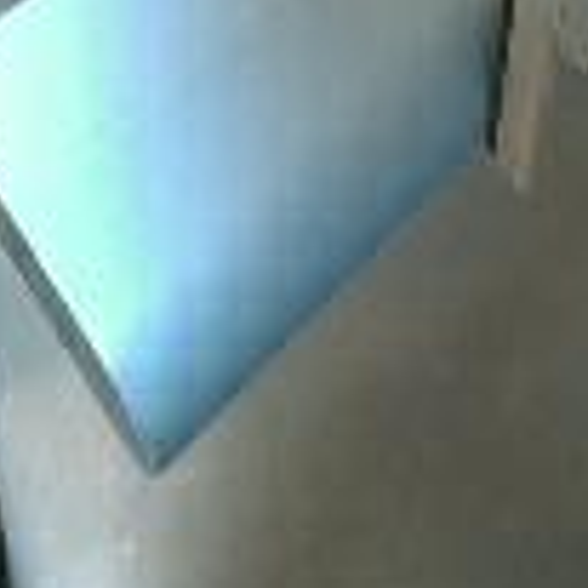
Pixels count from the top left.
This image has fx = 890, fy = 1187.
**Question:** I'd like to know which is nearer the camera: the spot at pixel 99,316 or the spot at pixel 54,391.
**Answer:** the spot at pixel 99,316

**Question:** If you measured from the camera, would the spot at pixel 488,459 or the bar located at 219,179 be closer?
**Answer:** the bar located at 219,179

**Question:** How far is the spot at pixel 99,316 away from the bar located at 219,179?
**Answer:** approx. 2.0 cm

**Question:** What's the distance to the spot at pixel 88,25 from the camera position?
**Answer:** approx. 12.9 cm

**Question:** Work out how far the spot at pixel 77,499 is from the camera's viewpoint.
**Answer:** approx. 21.2 cm

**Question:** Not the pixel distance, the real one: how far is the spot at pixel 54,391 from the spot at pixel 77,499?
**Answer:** approx. 2.2 cm

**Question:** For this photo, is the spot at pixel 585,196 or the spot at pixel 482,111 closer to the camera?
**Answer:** the spot at pixel 482,111

